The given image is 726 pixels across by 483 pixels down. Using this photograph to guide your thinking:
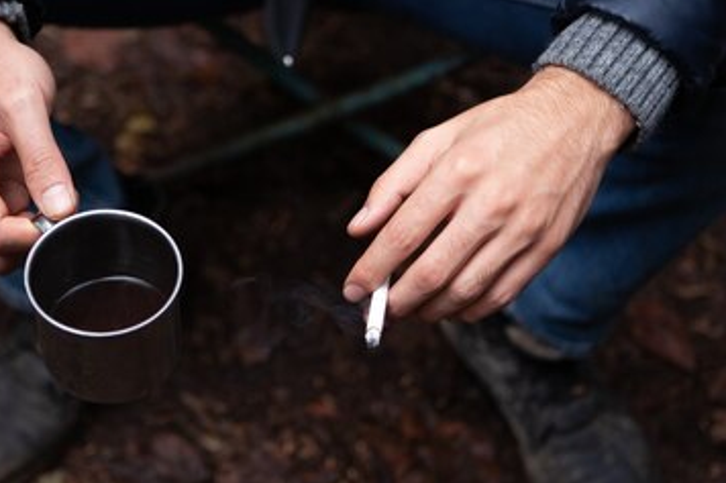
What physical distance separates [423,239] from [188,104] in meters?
1.70

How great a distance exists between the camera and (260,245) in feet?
10.2

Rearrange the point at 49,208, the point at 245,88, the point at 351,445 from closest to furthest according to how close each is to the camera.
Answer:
the point at 49,208 → the point at 351,445 → the point at 245,88

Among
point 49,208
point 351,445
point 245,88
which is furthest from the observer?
point 245,88

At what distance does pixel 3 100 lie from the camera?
1.84m

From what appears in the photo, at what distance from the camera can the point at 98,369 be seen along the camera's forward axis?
1.83 metres

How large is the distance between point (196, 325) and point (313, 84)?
75cm

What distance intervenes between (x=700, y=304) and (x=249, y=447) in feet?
3.50

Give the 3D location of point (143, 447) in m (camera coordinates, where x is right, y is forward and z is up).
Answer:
(-0.46, 2.81, -0.43)

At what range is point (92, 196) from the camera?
2507 millimetres

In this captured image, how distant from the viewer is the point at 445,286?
5.89ft

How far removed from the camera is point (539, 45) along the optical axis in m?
2.42

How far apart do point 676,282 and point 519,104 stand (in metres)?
1.40

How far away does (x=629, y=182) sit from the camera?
241cm

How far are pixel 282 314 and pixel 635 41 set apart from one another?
4.61 feet

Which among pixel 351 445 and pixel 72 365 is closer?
pixel 72 365

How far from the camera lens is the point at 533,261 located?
6.06 feet

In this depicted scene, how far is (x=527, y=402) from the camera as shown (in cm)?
282

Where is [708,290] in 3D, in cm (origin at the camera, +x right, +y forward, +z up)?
(78, 311, -11)

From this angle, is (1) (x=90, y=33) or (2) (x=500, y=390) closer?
(2) (x=500, y=390)

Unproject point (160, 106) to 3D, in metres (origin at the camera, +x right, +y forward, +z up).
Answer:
(-0.50, 3.34, 0.33)

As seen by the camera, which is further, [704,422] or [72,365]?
[704,422]

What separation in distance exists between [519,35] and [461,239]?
2.59 feet
